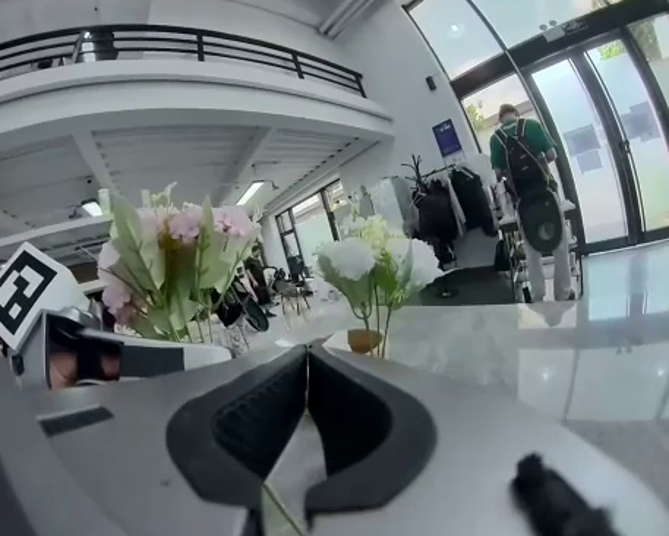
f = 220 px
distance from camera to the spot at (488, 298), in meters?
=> about 2.235m
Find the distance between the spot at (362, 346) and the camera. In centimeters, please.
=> about 48.5cm
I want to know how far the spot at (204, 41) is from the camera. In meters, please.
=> about 1.456m
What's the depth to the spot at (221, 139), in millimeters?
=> about 2349mm
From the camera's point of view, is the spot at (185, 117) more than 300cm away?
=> no
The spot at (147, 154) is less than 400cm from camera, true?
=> yes
